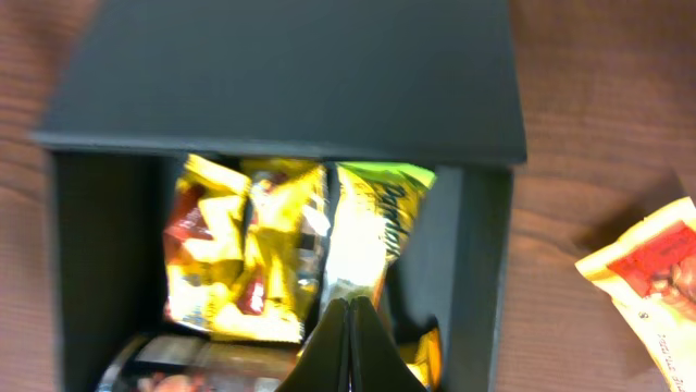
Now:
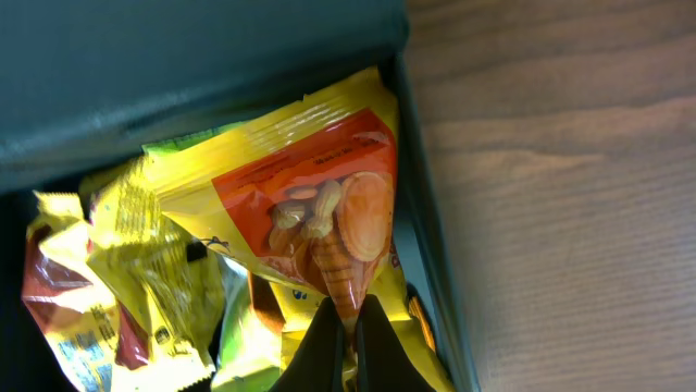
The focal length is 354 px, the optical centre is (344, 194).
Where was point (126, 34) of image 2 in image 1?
[348, 102]
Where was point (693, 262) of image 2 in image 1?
[649, 367]
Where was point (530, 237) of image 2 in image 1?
[535, 309]
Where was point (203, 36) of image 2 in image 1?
[399, 122]
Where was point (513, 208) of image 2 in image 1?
[530, 283]
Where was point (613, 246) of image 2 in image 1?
[594, 335]
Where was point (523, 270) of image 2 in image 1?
[523, 332]
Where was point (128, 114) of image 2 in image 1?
[341, 154]
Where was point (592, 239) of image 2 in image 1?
[580, 324]
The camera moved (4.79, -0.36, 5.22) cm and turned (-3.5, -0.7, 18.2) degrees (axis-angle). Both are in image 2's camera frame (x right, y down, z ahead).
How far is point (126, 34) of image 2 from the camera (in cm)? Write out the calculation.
In image 1: (348, 102)
Lens distortion: small
Corrected for the turn = (348, 102) rotated by (3.5, 0.7, -18.2) degrees = (319, 82)
Shift in x = 319 − 126 = 193 px
Pixels from centre = 319 − 344 = -25 px
Depth = (focal length × move right − pixels from centre × move ahead) ÷ shift = (354 × 4.79 − (-25) × 5.22) ÷ 193 = (1695.66 − (-130.5)) ÷ 193 = 1826.16 ÷ 193 = 9.5 cm
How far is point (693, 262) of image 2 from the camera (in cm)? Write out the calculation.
In image 1: (649, 367)
Lens distortion: small
Corrected for the turn = (649, 367) rotated by (3.5, 0.7, -18.2) degrees = (686, 241)
Shift in y = 241 − 262 = -21 px
Pixels from centre = 241 − 194 = 47 px
Depth = (focal length × move down − pixels from centre × move ahead) ÷ shift = (354 × (-0.36) − 47 × 5.22) ÷ (-21) = (-127.44 − 245.34) ÷ (-21) = -372.78 ÷ (-21) = 17.8 cm
